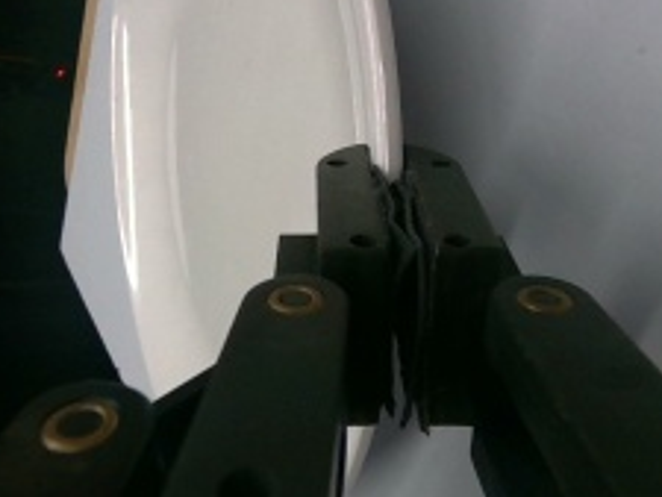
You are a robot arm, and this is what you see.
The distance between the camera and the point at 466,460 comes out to 5 in.
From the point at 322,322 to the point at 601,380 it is 1 in.
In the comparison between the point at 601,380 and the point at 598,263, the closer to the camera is the point at 601,380.
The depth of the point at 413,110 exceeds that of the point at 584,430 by 3 in.
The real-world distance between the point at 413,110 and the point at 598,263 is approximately 2 in.
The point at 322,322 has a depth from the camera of 3 in.
